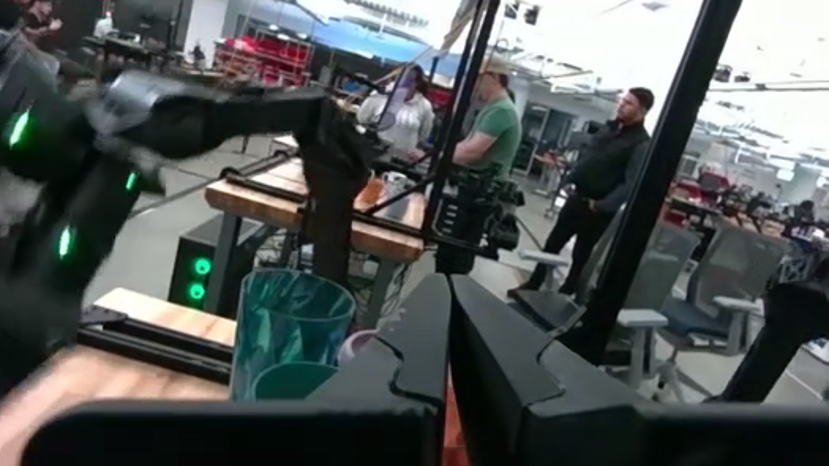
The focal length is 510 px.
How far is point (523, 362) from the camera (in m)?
0.067
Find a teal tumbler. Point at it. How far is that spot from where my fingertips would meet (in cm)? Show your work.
Where the fingertips would meet: pixel (456, 300), depth ≈ 11.0 cm
Teal tumbler: pixel (302, 338), depth ≈ 38.1 cm
Forward = object depth − fingertip depth = 38.1 − 11.0 = 27.1 cm
Right of the fingertips ≈ -9.0 cm
Down from the fingertips ≈ 7.6 cm
Distance = √(forward² + right² + down²) = √(27.1² + (-9.0)² + 7.6²) = 29.5 cm
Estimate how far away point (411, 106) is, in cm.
314.0
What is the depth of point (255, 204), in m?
1.751
